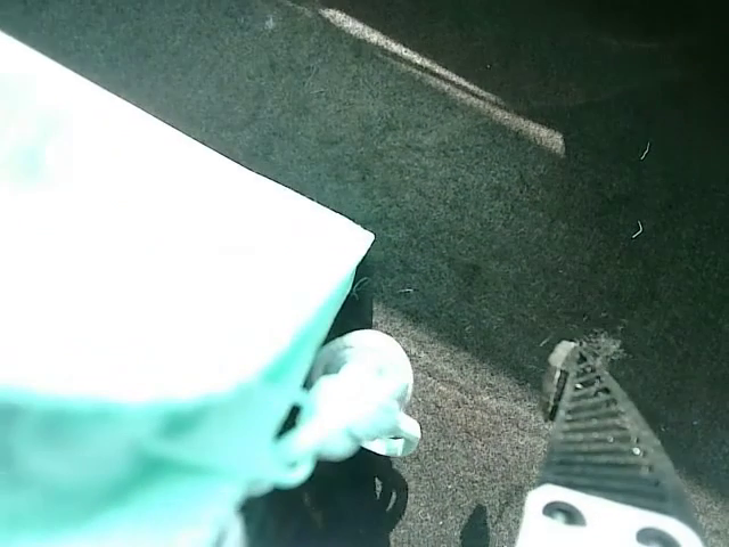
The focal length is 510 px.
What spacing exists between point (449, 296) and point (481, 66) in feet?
0.370

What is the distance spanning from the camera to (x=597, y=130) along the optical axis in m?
0.245

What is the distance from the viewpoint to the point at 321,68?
0.800 feet

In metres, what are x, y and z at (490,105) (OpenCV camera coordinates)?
(0.052, -0.080, 0.245)

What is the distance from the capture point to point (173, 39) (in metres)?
0.243

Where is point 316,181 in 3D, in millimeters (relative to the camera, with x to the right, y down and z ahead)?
(-30, -42, 234)

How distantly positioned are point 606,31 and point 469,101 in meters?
0.079

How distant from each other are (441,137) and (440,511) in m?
0.165

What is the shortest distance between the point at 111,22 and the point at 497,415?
0.831 feet

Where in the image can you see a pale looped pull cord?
(366, 394)

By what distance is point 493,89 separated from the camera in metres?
0.246

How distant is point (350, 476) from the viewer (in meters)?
0.213

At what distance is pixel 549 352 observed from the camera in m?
0.227

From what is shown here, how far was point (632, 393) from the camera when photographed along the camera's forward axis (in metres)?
0.225

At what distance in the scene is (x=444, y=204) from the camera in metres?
0.235
